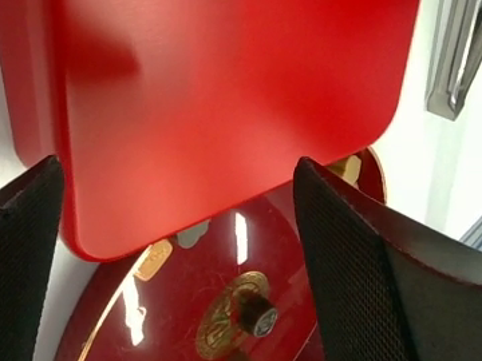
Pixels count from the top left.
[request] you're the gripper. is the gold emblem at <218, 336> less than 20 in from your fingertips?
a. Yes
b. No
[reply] a. Yes
